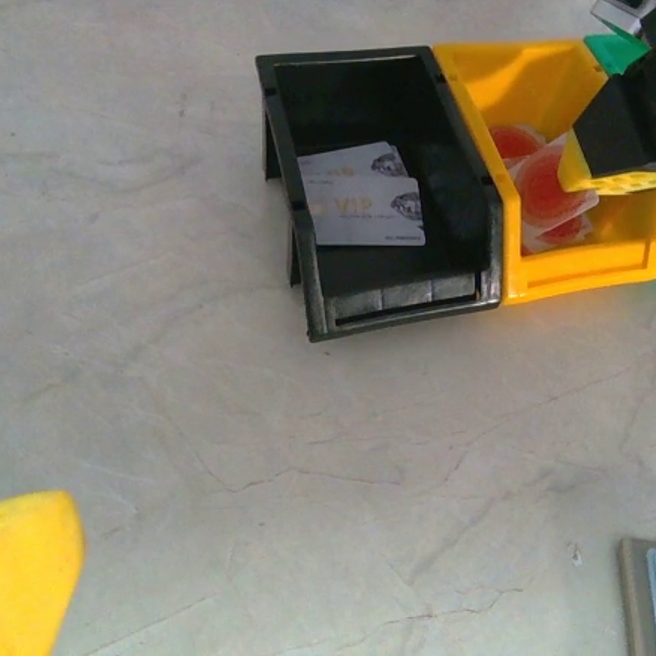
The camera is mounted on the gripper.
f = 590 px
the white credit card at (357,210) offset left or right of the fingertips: 0.9 cm left.
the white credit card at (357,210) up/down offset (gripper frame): 5.2 cm down.
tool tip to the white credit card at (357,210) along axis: 32.7 cm.
